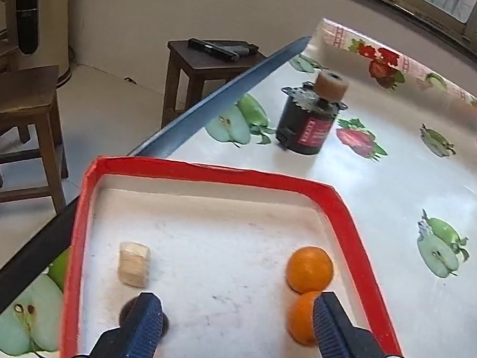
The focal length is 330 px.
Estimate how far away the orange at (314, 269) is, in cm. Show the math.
Real size: about 3.3 cm
Endpoints: (286, 269), (332, 269)
Apparent size = 332 - 286 = 46 px
Distance from the camera = focal length * real size / apparent size = 330 * 3.3 / 46 = 23.7 cm
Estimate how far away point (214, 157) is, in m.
0.31
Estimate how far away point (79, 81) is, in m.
1.71
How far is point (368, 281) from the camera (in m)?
0.24
